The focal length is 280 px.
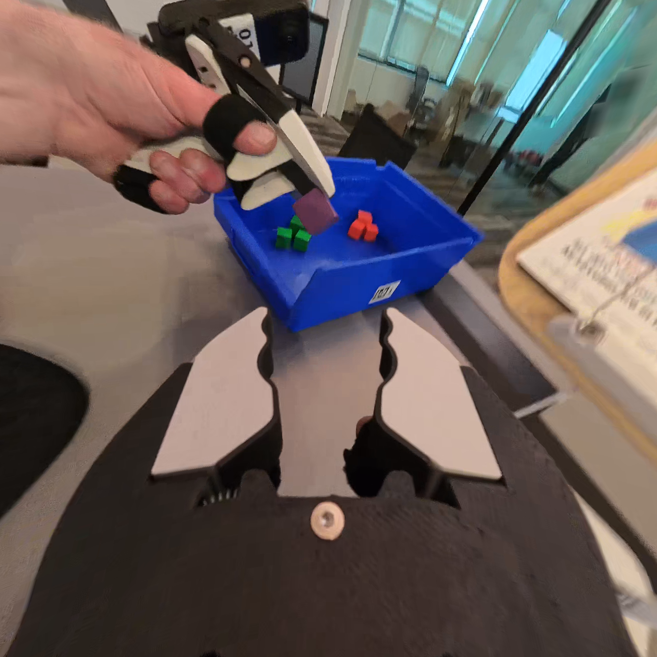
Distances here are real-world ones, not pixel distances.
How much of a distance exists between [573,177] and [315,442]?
5470mm

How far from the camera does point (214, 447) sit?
0.065 m

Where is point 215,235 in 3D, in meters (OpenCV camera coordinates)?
(-0.156, -0.127, 0.379)

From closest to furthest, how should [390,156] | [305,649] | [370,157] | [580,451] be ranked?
1. [305,649]
2. [580,451]
3. [390,156]
4. [370,157]

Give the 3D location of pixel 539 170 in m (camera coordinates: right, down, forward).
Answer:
(3.343, -2.497, 4.368)

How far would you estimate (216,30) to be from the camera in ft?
0.567

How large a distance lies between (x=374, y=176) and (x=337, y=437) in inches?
16.43

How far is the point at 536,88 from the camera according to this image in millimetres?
3982

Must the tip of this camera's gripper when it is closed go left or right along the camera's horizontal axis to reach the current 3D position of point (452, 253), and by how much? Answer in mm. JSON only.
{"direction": "right", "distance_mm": 161}

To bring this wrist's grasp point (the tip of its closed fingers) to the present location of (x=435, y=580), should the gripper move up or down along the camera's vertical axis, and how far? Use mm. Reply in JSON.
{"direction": "down", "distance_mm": 47}

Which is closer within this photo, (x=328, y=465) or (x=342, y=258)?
(x=328, y=465)

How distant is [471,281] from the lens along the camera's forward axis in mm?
504

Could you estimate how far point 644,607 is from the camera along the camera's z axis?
0.193 meters

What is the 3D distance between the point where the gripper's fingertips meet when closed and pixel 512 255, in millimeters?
136

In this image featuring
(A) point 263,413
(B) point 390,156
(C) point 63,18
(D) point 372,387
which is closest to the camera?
(A) point 263,413

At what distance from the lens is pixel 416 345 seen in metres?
0.101

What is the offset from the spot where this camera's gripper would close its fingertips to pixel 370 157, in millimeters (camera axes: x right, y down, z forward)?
(180, -728, 1044)

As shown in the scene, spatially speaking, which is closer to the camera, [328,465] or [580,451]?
[328,465]

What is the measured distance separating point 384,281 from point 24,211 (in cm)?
41.7

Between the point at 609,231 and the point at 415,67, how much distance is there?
624.7 centimetres

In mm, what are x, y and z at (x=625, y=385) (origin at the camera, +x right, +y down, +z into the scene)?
(137, 26, 127)

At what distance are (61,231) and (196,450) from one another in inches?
15.31

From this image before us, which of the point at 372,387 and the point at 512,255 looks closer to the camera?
the point at 512,255

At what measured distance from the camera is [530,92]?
13.312 ft

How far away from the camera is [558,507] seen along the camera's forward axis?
56 millimetres

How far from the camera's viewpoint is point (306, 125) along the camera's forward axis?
3910 millimetres

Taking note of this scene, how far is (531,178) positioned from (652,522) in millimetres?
6081
